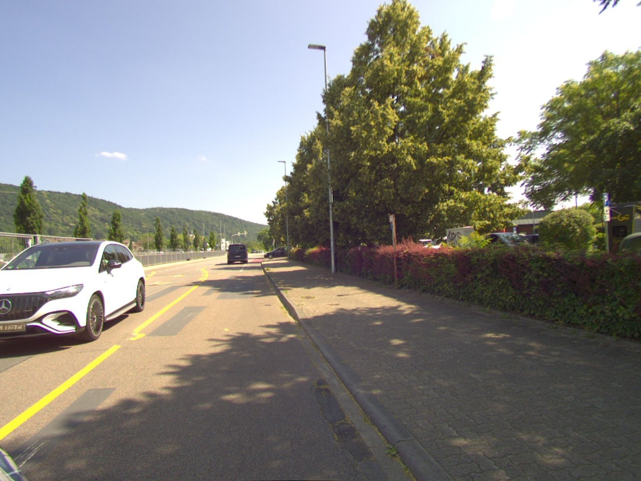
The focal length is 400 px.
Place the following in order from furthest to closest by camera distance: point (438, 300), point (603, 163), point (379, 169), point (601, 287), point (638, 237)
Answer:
point (603, 163) > point (379, 169) > point (638, 237) > point (438, 300) > point (601, 287)

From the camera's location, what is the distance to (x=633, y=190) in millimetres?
17556

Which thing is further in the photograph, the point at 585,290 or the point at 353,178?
the point at 353,178

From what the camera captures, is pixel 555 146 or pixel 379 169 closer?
pixel 379 169

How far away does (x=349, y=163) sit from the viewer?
15410 millimetres

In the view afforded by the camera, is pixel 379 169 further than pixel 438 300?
Yes

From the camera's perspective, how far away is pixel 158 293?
1359 centimetres

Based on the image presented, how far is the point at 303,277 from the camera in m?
16.9

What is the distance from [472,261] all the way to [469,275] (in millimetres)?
266

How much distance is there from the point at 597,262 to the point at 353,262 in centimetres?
1076

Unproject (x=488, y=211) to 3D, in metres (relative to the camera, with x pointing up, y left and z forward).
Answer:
(0.98, -5.75, 14.07)

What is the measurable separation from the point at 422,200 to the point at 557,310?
988 cm

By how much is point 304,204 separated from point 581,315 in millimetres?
23308

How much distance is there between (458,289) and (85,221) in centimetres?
3037

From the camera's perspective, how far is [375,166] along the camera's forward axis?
50.4 ft

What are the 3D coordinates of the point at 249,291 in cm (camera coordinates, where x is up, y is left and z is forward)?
(-168, 242, 1346)

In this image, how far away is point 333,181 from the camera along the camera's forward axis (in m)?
15.3

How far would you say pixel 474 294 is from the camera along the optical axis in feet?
26.5

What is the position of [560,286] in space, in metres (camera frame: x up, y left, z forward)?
(-0.64, -3.43, 5.94)

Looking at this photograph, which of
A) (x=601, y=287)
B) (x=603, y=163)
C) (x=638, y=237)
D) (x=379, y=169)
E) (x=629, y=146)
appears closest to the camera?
(x=601, y=287)

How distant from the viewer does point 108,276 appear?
7.10 meters

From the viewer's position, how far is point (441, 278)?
29.9 feet

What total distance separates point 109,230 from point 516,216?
34.2 metres
